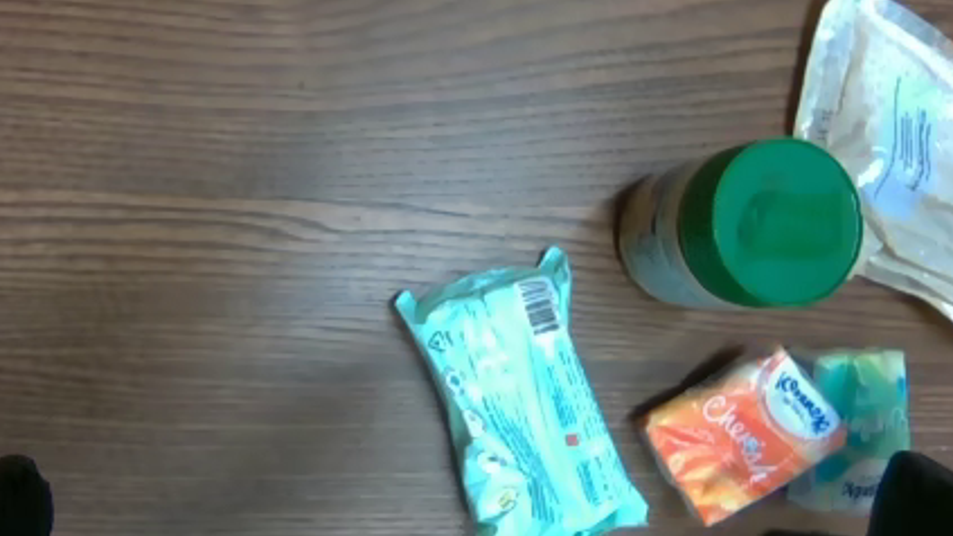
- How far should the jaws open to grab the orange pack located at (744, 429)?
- around 2.9 in
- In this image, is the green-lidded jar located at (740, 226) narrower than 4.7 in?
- yes
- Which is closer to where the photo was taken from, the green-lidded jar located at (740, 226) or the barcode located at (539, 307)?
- the green-lidded jar
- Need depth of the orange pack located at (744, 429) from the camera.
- around 12.7 in
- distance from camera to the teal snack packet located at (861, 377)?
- around 13.5 in
